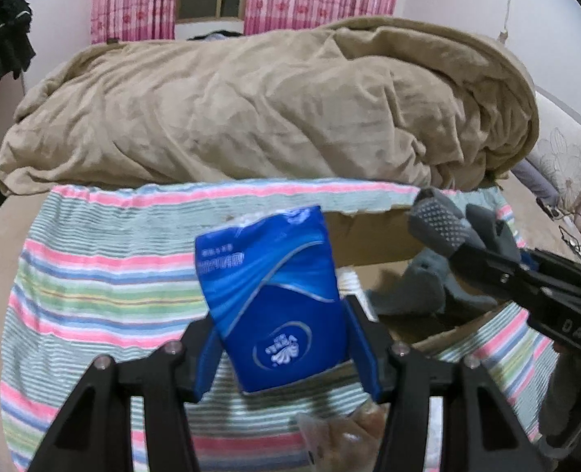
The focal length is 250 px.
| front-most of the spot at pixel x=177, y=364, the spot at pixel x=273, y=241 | the spot at pixel x=177, y=364 |
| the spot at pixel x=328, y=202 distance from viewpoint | 303 mm |
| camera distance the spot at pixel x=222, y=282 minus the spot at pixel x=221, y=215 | -177 mm |
